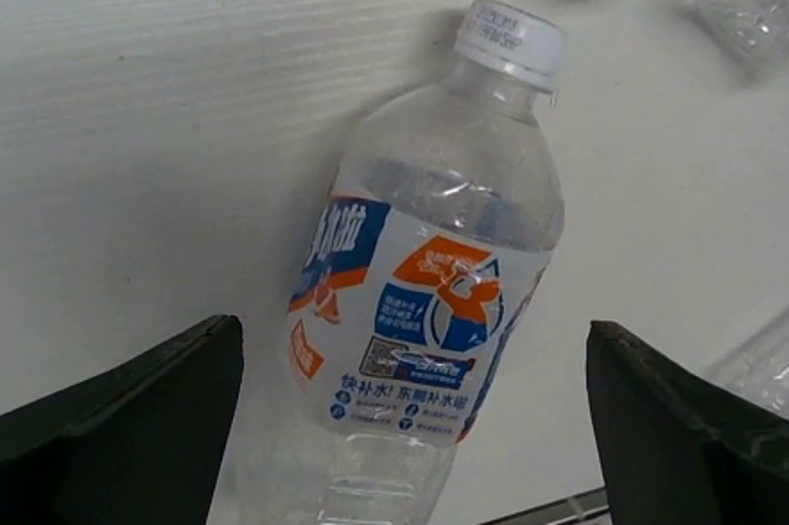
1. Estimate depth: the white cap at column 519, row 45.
0.189 metres, roughly.
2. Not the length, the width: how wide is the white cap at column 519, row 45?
Somewhere near 0.016 metres.
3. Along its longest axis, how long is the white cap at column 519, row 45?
Around 0.029 metres, longest side.
